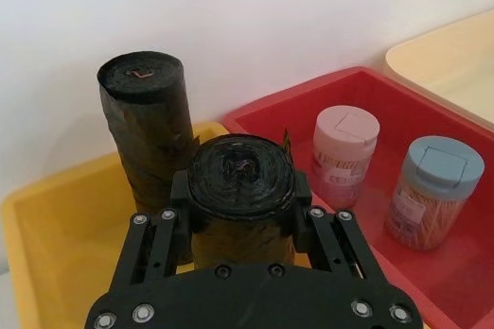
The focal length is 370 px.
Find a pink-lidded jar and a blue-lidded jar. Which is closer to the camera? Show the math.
Pink-lidded jar: pixel (346, 130), depth: about 29.8 cm
Blue-lidded jar: pixel (443, 170), depth: about 25.8 cm
Comparison: 25.8 < 29.8
Closer to the camera: blue-lidded jar
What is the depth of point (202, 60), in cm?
29.3
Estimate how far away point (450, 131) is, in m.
0.330
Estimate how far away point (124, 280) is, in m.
0.127
